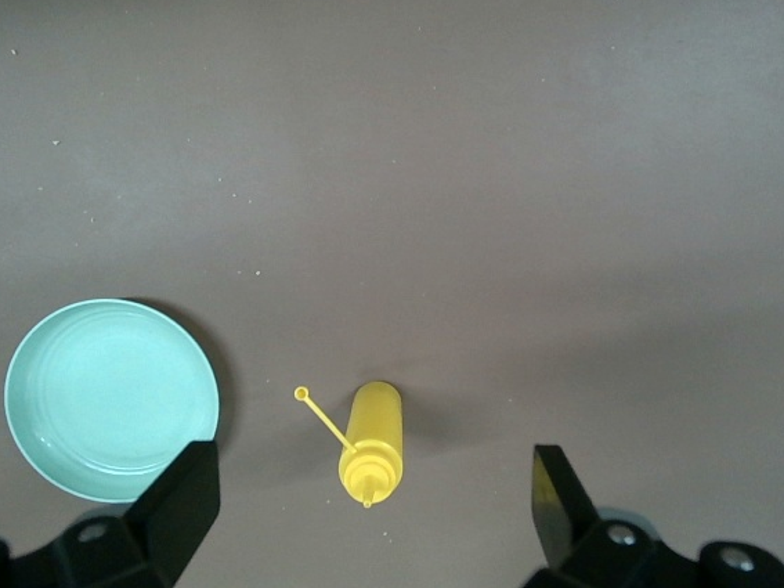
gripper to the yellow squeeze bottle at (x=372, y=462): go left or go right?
left

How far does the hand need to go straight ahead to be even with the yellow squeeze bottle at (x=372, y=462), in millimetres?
around 212 mm

